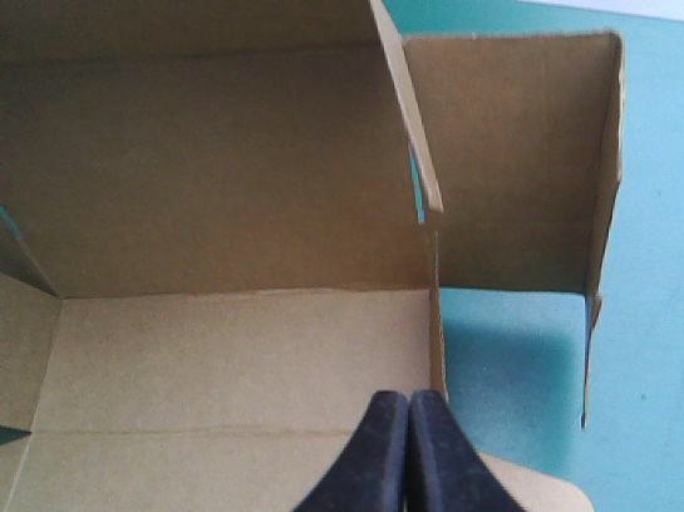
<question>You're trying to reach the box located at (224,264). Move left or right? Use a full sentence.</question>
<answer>To reach the box located at (224,264), the hand has to go left.</answer>
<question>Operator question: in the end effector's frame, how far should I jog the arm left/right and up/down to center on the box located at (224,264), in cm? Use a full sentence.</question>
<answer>The in-plane displacement from the gripper axis to the box located at (224,264) amounts to 12.0 cm left and 6.8 cm down.</answer>
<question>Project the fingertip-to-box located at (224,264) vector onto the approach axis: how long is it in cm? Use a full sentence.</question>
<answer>The forward distance from the fingertips along the tool axis to the box located at (224,264) is 28.5 cm.</answer>
